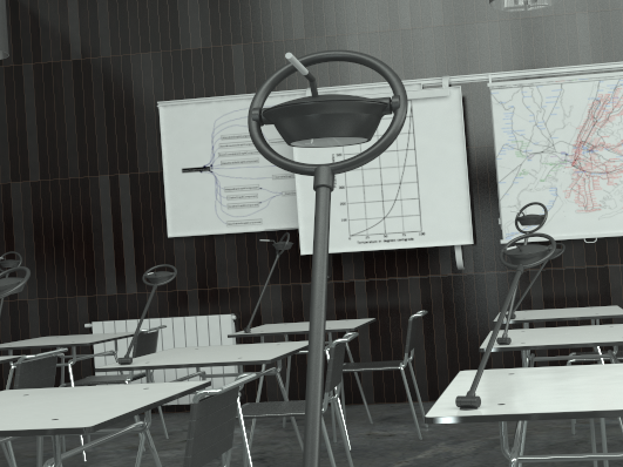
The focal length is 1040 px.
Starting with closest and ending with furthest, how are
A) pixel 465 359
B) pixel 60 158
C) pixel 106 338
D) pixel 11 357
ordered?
pixel 11 357 → pixel 106 338 → pixel 465 359 → pixel 60 158

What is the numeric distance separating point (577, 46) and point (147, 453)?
3.91 meters

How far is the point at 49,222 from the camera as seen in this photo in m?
7.86

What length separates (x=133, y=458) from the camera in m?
5.84

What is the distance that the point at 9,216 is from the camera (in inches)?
312

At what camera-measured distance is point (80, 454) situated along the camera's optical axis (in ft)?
20.0

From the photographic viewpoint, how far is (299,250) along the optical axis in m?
7.44

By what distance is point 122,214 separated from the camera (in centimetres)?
774

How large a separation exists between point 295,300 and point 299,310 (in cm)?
7

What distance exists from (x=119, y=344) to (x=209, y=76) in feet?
6.70

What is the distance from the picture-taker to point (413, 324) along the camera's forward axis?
5.85 m

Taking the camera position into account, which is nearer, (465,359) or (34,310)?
(465,359)

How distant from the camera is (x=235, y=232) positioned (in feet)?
24.6

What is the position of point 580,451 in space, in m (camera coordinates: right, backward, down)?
(1.33, -5.07, 1.08)

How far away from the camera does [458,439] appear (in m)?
5.66

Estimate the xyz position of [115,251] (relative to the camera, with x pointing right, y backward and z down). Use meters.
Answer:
(-1.42, -7.74, 0.13)

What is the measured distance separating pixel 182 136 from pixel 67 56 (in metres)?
1.10

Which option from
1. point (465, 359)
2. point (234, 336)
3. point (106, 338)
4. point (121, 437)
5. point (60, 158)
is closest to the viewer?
point (234, 336)

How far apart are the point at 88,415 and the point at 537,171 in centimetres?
488

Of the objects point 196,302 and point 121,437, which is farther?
point 196,302

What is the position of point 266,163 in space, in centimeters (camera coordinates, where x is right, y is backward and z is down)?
(-31, -747, -50)

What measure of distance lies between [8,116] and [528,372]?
5934mm

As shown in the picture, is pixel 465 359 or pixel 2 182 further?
pixel 2 182
